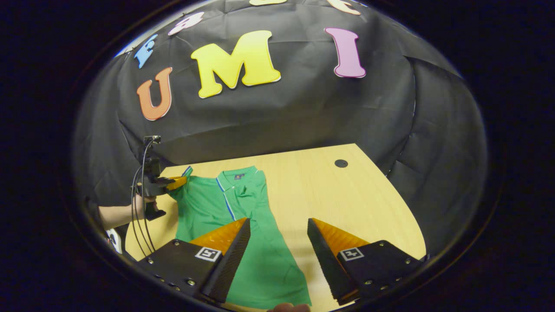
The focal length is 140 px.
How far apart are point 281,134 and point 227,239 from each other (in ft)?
1.726

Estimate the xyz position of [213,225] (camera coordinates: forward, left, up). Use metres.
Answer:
(0.317, 0.179, -0.206)

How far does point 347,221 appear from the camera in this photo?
28.7 centimetres

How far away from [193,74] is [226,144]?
0.414 m

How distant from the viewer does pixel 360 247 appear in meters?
0.065

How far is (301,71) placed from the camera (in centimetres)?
41.5

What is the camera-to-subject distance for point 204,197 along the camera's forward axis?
0.420 metres

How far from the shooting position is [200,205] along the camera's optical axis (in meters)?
0.385

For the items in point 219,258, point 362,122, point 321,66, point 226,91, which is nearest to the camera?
point 219,258

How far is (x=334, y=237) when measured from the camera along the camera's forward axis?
0.310 feet

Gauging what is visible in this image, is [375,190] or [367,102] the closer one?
[375,190]

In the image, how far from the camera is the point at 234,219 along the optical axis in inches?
13.00

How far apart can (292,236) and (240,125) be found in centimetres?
48.9

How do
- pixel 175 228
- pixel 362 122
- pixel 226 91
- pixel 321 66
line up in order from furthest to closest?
pixel 362 122 > pixel 226 91 > pixel 321 66 > pixel 175 228

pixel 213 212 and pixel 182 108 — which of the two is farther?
pixel 182 108

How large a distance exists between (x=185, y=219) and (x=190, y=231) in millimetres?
65

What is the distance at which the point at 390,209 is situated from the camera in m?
0.270

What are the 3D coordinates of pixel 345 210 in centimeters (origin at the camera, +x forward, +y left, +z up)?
(31.7, -18.0, -15.4)

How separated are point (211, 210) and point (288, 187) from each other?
0.831ft

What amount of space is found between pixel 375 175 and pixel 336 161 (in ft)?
0.556

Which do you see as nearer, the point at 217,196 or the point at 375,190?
the point at 375,190

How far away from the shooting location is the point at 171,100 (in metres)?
0.449

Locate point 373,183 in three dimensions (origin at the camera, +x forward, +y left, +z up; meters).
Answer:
(0.373, -0.313, -0.088)
